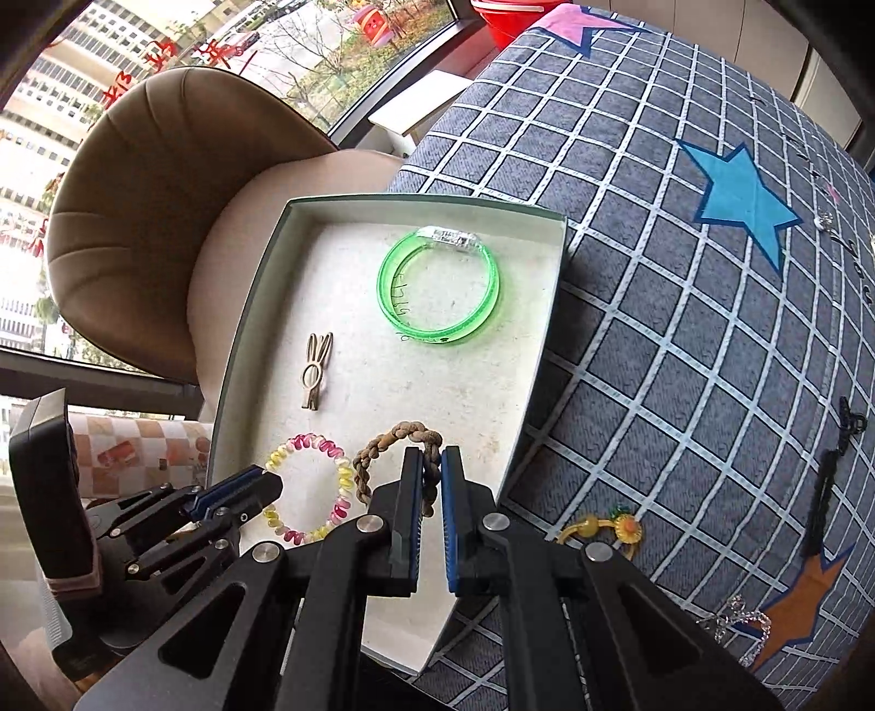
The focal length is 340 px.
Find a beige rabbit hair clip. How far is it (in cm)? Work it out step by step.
Pixel: (316, 369)
Opposite edges: (307, 409), (321, 336)
Apparent size = √((321 − 307)² + (409 − 336)²) = 74 px
Real size ≈ 5.3 cm
Distance from the camera = focal length × real size / apparent size = 340 × 5.3 / 74 = 24.4 cm
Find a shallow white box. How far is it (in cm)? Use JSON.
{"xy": [256, 306], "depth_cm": 23.4}
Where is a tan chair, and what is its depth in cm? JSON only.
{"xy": [163, 208], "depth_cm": 42.8}
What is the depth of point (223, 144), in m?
0.412
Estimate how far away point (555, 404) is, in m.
0.182
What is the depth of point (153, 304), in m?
0.470
